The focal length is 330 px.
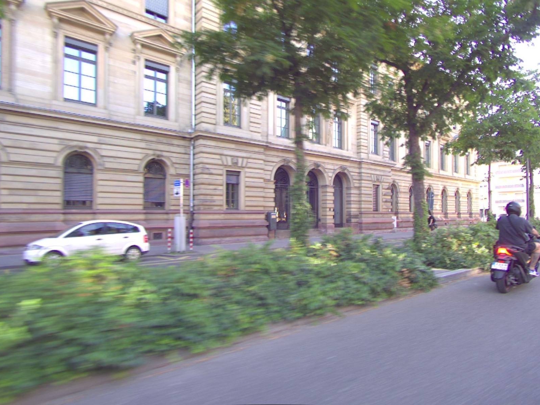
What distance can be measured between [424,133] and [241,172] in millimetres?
10566

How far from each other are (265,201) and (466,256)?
519 inches

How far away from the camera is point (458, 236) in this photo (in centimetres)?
942

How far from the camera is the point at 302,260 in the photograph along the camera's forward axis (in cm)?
579

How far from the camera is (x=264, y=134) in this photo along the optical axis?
2099cm

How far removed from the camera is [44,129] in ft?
46.3

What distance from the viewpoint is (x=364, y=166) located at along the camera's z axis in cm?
2660

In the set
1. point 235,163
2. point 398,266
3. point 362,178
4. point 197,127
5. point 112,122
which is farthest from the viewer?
point 362,178

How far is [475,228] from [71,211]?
52.4 feet

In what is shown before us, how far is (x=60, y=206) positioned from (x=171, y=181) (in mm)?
5085

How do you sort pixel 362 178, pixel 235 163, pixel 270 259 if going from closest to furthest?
pixel 270 259
pixel 235 163
pixel 362 178

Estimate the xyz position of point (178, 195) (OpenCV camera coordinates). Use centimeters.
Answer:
(-489, -36, 1780)

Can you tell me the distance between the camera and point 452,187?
3871 centimetres

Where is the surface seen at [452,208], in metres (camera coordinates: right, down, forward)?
(21.34, 0.72, 38.57)

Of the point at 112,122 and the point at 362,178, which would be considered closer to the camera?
the point at 112,122

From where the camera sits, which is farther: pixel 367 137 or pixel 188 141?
pixel 367 137

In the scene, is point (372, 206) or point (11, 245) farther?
point (372, 206)

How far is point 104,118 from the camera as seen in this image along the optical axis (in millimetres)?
15290

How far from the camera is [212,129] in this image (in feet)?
60.0

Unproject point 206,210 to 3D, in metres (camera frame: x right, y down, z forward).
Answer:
(-3.38, 0.42, 17.76)

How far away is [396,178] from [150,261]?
25773mm

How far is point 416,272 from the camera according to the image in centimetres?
633

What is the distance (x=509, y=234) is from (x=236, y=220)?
14014 mm
